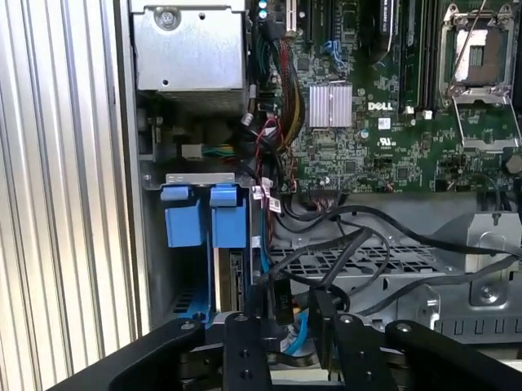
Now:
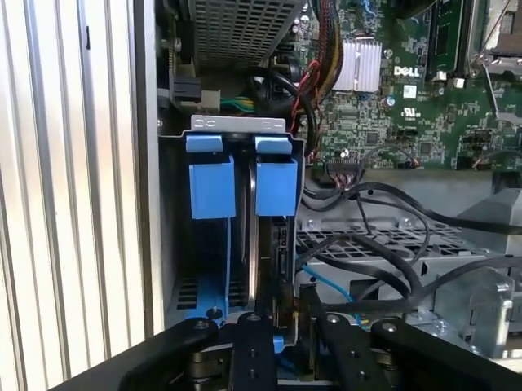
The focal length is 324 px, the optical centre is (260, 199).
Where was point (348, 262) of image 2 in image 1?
[309, 278]
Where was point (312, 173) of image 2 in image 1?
[299, 198]
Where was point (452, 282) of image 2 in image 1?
[406, 295]
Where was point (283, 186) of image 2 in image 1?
[232, 223]
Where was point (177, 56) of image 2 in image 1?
[161, 127]
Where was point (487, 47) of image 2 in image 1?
[457, 79]
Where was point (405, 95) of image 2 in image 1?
[380, 127]
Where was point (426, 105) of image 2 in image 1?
[400, 134]
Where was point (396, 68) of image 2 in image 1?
[370, 103]
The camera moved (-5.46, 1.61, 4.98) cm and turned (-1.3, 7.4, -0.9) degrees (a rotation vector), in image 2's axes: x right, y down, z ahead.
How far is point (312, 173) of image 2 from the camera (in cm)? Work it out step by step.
Match in image 1: (299, 198)
Lens distortion: small
With the camera's turn undone = (299, 198) rotated by (1.3, -7.4, 0.9) degrees = (257, 191)
Disparity in x = 257 - 312 = -55 px
Pixels from centre = 257 - 260 = -3 px
Depth = (focal length × move right - pixels from centre × move ahead) / disparity = (324 × (-5.46) - (-3) × 4.98) / (-55) = (-1769.04 - (-14.94)) / (-55) = -1754.1 / (-55) = 31.9 cm
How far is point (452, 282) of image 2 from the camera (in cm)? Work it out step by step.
Match in image 1: (406, 295)
Lens distortion: small
With the camera's turn undone = (406, 295) rotated by (1.3, -7.4, 0.9) degrees = (356, 285)
Disparity in x = 356 - 452 = -96 px
Pixels from centre = 356 - 260 = 96 px
Depth = (focal length × move right - pixels from centre × move ahead) / disparity = (324 × (-5.46) - 96 × 4.98) / (-96) = (-1769.04 - 478.08) / (-96) = -2247.12 / (-96) = 23.4 cm
